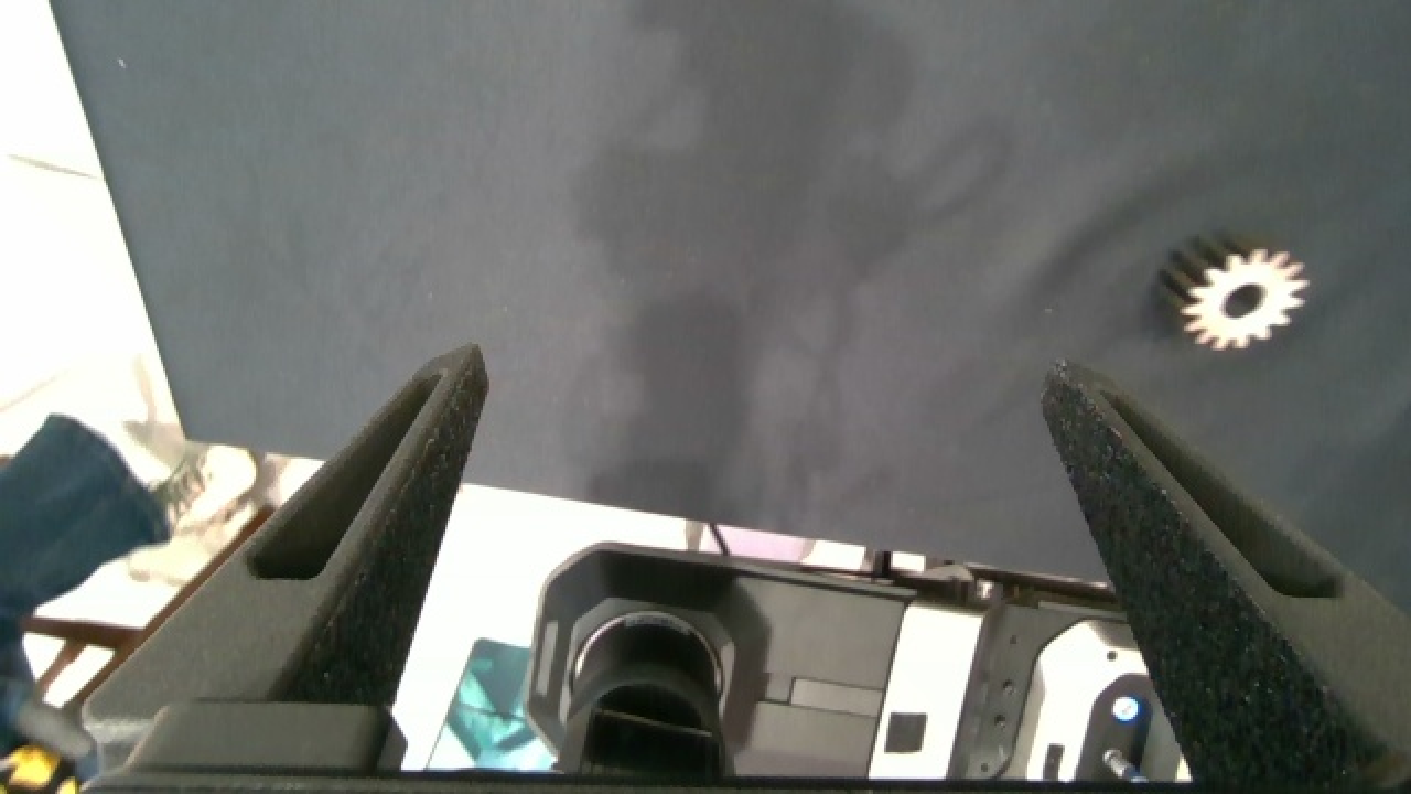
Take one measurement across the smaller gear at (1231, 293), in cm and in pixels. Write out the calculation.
Physical span: about 4.3 cm
Edges: (1218, 350), (1243, 242)
Span in pixels = sqrt((1243 - 1218)^2 + (350 - 242)^2) = 111 px
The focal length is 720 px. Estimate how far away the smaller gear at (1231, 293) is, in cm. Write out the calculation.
Depth = focal length * physical span / span in pixels = 720 * 4.3 / 111 = 27.9 cm
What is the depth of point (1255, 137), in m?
0.268
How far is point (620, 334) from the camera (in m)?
0.324
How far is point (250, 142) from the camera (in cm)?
28.5
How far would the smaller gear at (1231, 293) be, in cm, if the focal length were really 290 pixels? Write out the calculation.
Depth = focal length * physical span / span in pixels = 290 * 4.3 / 111 = 11.2 cm
